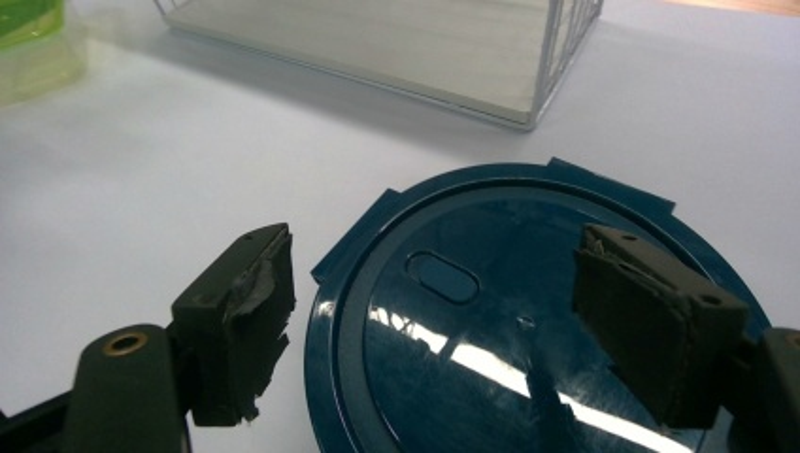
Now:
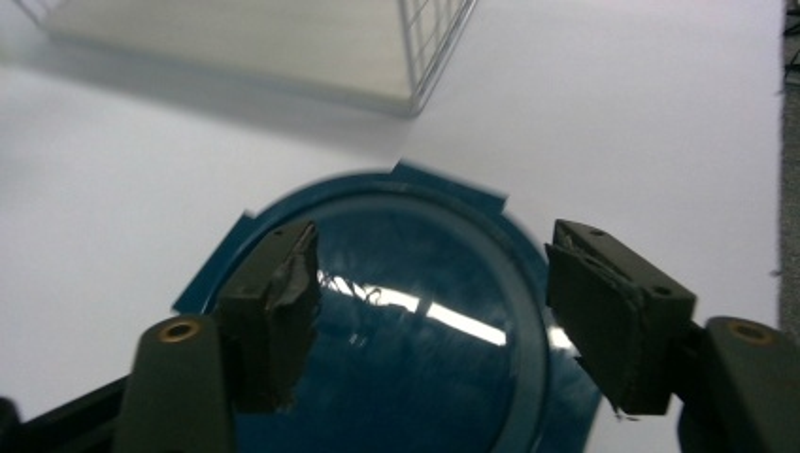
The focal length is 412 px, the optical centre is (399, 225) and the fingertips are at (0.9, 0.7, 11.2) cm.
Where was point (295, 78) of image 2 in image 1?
[408, 83]
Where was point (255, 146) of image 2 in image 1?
[365, 142]
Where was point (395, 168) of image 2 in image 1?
[550, 163]
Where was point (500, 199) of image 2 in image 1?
[669, 204]
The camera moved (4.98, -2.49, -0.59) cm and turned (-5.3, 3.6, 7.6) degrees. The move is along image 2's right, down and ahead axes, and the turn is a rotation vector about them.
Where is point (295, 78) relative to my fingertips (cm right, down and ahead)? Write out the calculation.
In image 1: (408, 83)
Lens distortion: small
Without the rotation = (408, 83) rotated by (5.3, -3.6, -7.6) degrees = (360, 40)
Disparity in x = 360 − 295 = 65 px
Pixels from centre = 360 − 399 = -39 px
Depth = (focal length × move right − pixels from centre × move ahead) / disparity = (412 × 4.98 − (-39) × (-0.59)) / 65 = (2051.76 − 23.01) / 65 = 2028.75 / 65 = 31.2 cm
Right of the camera ≈ -7.9 cm
Down from the camera ≈ -11.3 cm
From the fingertips = (right, down, depth) − fingertips = (-7.9, -11.3, 31.2) − (0.9, 0.7, 11.2) = (-8.8, -12.0, 20.0) cm
Between the fingers? no
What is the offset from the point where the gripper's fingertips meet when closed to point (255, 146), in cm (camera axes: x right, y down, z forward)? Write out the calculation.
In image 1: (365, 142)
Lens distortion: small
Without the rotation = (365, 142) rotated by (5.3, -3.6, -7.6) degrees = (324, 108)
Disparity in x = 324 − 255 = 69 px
Pixels from centre = 324 − 399 = -75 px
Depth = (focal length × move right − pixels from centre × move ahead) / disparity = (412 × 4.98 − (-75) × (-0.59)) / 69 = (2051.76 − 44.25) / 69 = 2007.51 / 69 = 29.1 cm
Right of the camera = (x − centre x) × depth / focal length = (255 − 399) × 29.1 / 412 = -10.2 cm
Down from the camera = (y − centre y) × depth / focal length = (146 − 225) × 29.1 / 412 = -5.6 cm
From the fingertips = (right, down, depth) − fingertips = (-10.2, -5.6, 29.1) − (0.9, 0.7, 11.2) = (-11.1, -6.3, 17.9) cm
Between the fingers? no
